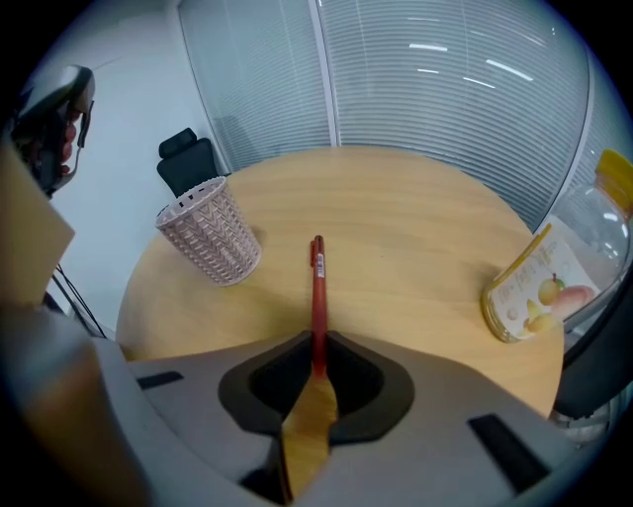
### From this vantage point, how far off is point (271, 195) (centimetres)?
31.3

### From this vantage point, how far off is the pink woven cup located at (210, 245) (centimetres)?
12.2

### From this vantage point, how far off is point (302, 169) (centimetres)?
41.0

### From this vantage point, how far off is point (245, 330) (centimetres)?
12.5

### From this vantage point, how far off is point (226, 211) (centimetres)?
12.3

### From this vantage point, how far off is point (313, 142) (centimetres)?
68.6

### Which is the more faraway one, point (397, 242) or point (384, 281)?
point (397, 242)

